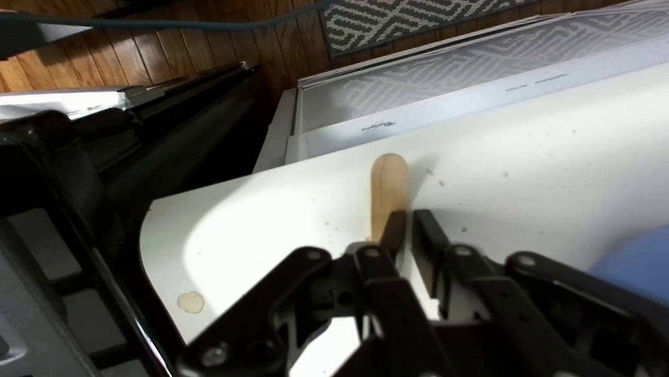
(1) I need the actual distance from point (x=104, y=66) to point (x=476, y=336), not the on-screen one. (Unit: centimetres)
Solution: 115.7cm
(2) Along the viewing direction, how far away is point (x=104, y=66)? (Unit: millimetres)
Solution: 992mm
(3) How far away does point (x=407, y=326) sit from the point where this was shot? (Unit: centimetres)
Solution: 8.6cm
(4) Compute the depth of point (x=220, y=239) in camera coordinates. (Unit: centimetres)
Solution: 17.2cm
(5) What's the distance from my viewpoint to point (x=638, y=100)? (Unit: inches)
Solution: 6.8in
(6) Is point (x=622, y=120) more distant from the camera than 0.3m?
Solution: no
